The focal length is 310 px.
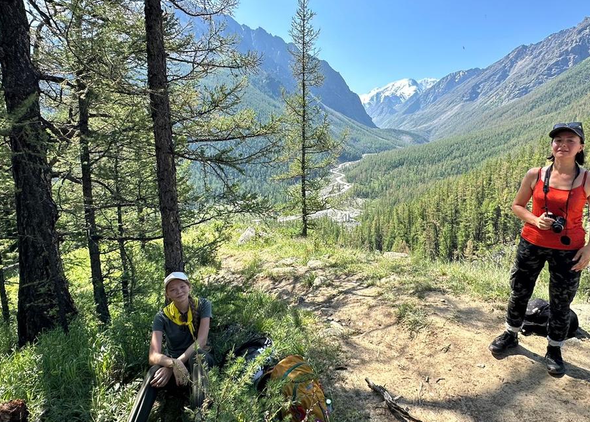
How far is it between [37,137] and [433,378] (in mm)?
6570

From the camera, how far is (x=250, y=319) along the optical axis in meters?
5.17

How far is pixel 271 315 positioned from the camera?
18.7 feet

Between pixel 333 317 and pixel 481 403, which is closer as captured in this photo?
pixel 481 403

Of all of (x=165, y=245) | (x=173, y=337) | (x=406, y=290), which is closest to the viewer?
(x=173, y=337)

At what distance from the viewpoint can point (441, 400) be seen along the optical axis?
339 cm

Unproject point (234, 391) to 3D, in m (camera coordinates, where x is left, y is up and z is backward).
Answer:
(0.32, -1.05, -1.97)

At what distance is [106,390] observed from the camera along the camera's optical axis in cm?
368

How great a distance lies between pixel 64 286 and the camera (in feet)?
20.6

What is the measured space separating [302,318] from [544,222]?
402 cm

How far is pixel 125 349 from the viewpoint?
4.24 meters

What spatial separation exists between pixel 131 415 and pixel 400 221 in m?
70.2

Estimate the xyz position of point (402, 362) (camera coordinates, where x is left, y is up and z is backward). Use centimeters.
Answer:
(-150, -204, -419)

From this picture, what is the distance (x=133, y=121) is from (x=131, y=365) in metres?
3.28

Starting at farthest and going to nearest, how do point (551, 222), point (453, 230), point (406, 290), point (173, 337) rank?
point (453, 230) > point (406, 290) > point (173, 337) > point (551, 222)

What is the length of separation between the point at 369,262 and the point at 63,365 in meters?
6.49

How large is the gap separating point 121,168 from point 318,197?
766 centimetres

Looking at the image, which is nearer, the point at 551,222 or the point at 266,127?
the point at 551,222

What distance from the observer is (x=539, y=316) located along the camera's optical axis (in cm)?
409

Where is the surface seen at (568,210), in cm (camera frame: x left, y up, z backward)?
(-285, 1, -288)

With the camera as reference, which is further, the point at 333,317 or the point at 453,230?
the point at 453,230

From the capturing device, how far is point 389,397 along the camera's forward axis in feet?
11.3

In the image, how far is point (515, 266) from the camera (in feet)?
11.6
